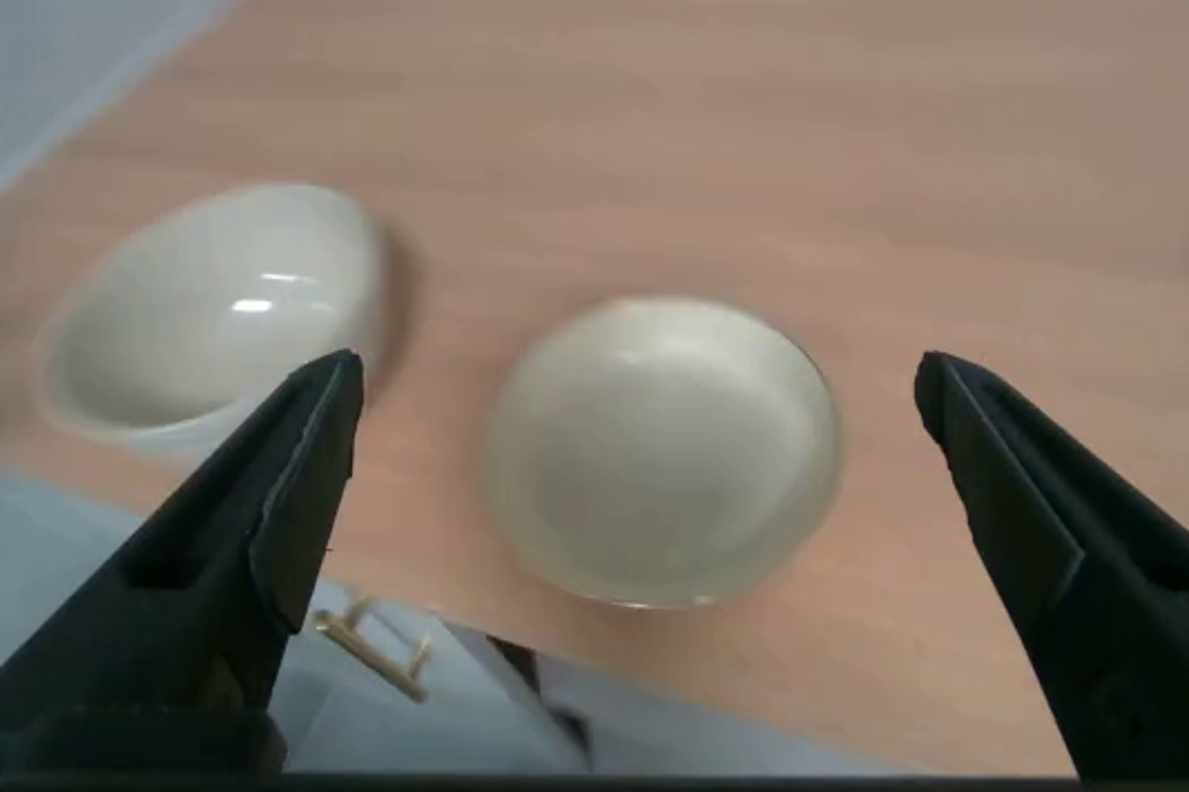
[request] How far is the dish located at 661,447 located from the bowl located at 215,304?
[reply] around 24.0 centimetres
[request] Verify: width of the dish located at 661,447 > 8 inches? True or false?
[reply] false
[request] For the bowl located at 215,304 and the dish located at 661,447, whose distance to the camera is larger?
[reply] the bowl
